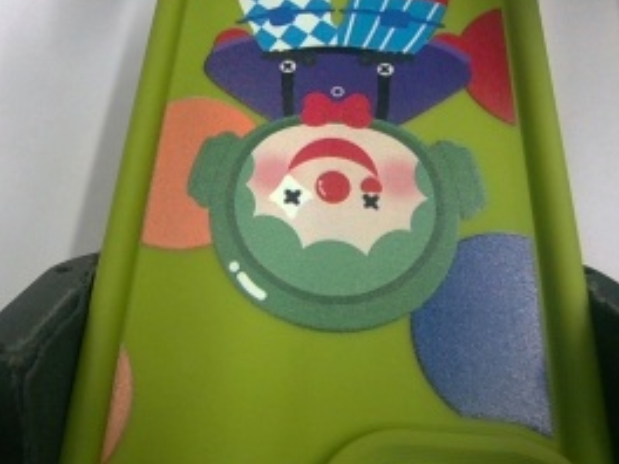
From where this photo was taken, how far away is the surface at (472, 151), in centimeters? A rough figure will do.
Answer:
About 8 centimeters
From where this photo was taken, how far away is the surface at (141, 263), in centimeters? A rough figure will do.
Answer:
About 8 centimeters
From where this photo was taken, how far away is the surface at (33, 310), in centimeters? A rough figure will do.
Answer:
About 7 centimeters
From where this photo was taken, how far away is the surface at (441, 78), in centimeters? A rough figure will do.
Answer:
About 9 centimeters
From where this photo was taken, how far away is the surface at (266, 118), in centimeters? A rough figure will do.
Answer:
About 9 centimeters
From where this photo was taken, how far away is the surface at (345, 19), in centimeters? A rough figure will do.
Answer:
About 10 centimeters
